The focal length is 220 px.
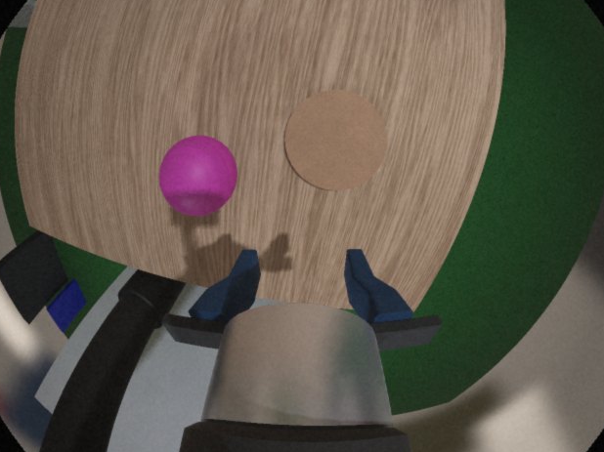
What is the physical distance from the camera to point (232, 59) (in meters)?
0.152

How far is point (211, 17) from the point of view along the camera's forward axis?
0.130 metres

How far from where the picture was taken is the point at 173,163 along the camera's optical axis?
13.4 cm

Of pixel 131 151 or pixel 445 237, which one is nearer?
pixel 131 151

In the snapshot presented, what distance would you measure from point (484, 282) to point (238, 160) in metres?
2.222

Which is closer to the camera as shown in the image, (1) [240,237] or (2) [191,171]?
(2) [191,171]

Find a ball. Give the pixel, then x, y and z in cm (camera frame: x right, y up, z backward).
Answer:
(197, 175), at (-7.1, 3.4, -13.8)

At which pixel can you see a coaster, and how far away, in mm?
(336, 140), 183 mm

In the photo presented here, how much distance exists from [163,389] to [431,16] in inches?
31.11

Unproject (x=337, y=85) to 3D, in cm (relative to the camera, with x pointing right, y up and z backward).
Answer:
(3.0, 12.1, -16.5)

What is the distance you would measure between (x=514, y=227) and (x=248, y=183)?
2.093m

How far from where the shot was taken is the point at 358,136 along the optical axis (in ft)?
0.594

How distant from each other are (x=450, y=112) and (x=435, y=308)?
6.389ft

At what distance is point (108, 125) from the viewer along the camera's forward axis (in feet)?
0.555

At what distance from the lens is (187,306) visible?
0.620 m

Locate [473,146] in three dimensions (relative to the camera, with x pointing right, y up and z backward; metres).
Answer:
(0.185, 0.086, -0.181)

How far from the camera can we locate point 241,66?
15.6 cm

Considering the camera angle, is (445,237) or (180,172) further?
(445,237)

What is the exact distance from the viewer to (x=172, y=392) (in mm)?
362
